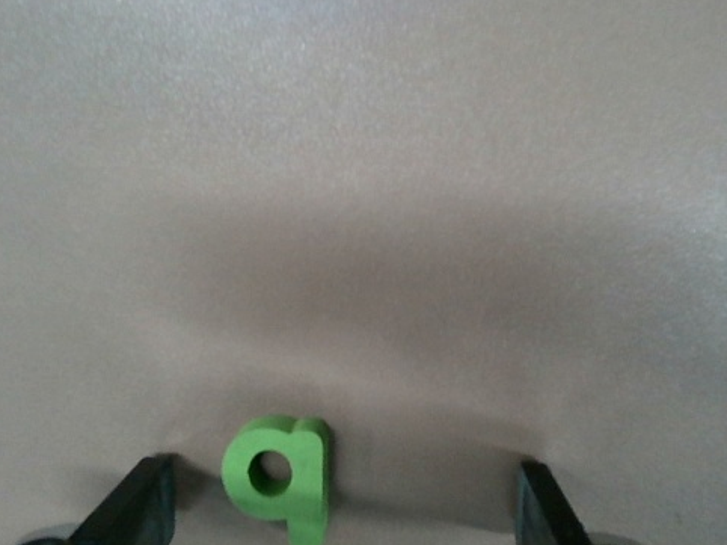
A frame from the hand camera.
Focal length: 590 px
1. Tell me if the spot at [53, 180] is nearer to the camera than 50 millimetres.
no
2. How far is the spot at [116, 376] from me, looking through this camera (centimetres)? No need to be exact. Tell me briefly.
The spot at [116, 376] appears at a camera distance of 14 centimetres.
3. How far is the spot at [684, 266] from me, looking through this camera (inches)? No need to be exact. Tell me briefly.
The distance from the camera to the spot at [684, 266] is 5 inches.
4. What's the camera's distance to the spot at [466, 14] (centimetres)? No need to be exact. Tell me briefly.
The spot at [466, 14] has a depth from the camera of 13 centimetres.
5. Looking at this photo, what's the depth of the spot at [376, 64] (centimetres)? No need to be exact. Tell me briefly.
The z-distance from the camera to the spot at [376, 64] is 13 centimetres.
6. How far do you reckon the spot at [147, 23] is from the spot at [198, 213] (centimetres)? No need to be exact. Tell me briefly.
Straight-line distance, the spot at [147, 23] to the spot at [198, 213]: 4 centimetres.
